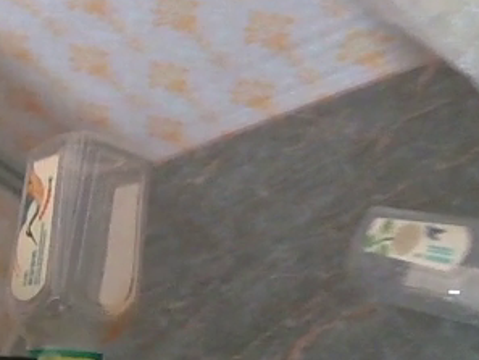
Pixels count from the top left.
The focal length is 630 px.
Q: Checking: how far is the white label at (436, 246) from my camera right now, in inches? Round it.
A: About 16 inches.
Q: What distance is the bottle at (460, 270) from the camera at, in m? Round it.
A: About 0.38 metres.
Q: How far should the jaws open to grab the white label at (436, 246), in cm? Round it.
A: About 3 centimetres.
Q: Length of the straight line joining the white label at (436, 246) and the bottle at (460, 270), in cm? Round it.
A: About 2 centimetres.
